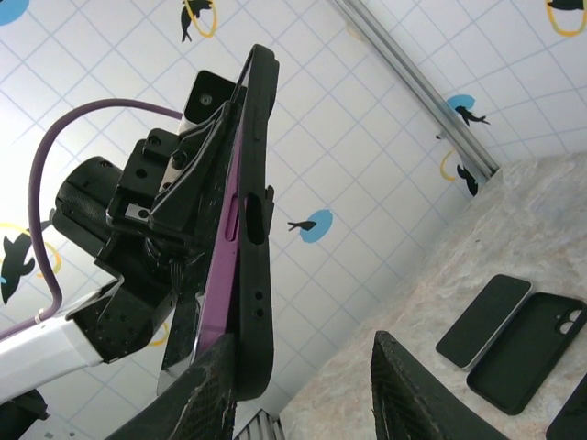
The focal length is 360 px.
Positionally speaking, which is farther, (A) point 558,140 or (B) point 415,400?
(A) point 558,140

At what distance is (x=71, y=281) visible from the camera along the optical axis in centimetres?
67.6

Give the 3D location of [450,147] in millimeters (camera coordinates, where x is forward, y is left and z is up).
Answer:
(820, -353, 168)

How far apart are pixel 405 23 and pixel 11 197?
80.7 cm

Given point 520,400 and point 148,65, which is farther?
point 148,65

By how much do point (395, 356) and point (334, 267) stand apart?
2.312 ft

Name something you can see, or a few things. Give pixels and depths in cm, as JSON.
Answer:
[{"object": "empty black case", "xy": [532, 352], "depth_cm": 39.5}, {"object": "black phone case", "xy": [259, 165], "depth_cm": 12.8}]

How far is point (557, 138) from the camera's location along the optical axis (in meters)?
0.635

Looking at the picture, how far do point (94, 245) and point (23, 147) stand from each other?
50.4 centimetres

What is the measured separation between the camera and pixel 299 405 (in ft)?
2.184

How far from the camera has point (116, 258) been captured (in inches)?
11.76

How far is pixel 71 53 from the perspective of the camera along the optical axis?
0.653m

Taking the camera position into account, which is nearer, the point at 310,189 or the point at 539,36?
the point at 539,36

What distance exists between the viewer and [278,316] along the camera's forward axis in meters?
0.756

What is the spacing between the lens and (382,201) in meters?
0.793

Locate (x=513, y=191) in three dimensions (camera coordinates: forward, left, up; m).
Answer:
(0.666, -0.404, 0.055)

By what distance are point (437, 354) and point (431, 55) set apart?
558 millimetres

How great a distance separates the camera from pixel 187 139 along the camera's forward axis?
0.220 metres
